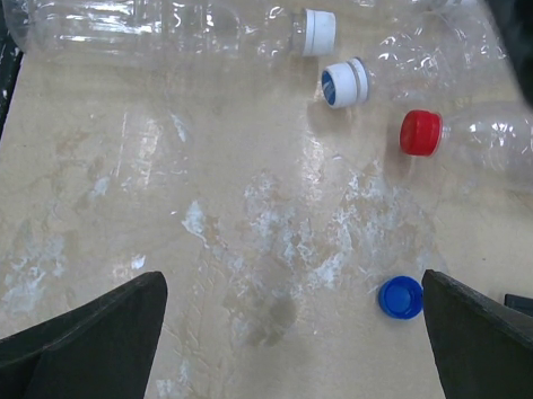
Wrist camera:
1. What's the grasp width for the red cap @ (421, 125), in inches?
Roughly 1.1 in
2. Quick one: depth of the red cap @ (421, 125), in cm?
Roughly 30.4 cm
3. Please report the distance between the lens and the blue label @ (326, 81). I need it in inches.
Roughly 12.3 in
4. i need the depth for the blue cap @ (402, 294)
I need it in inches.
Roughly 12.6 in
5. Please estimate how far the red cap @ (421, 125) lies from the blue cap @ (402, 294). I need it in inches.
Roughly 4.7 in
